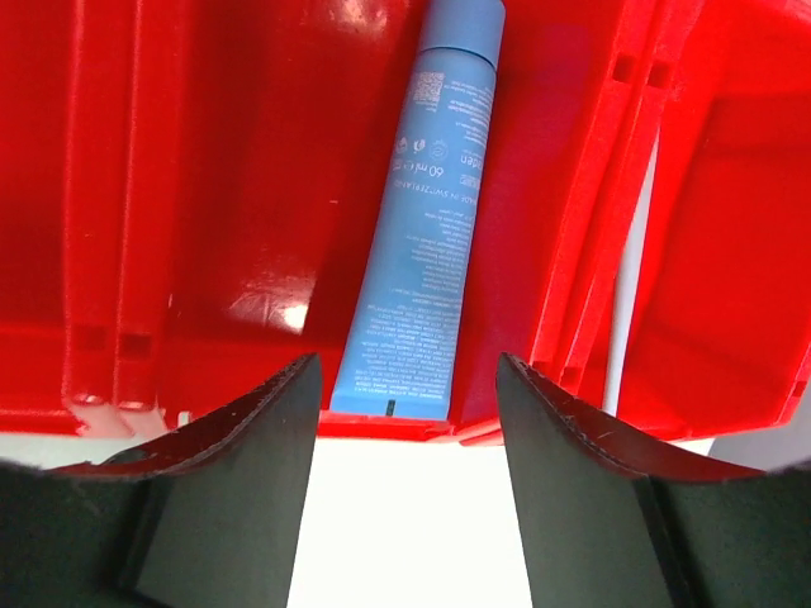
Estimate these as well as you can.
Estimate how much forward motion is left before the fingertips draw even with the red divided bin at (223, 246). Report lengths in centimetres. Format: JSON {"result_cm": 5.3}
I need to line up with the blue toothpaste tube at (395, 373). How far sideways in centimetres? Format: JSON Use signs: + is left. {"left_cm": 0.4}
Does the red divided bin at (223, 246) lie left or right of the jaws? Format: JSON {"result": "left"}
How far should the end effector advance along its axis to be level with the blue toothpaste tube at (395, 373) in centimetres? Format: JSON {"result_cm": 1.3}
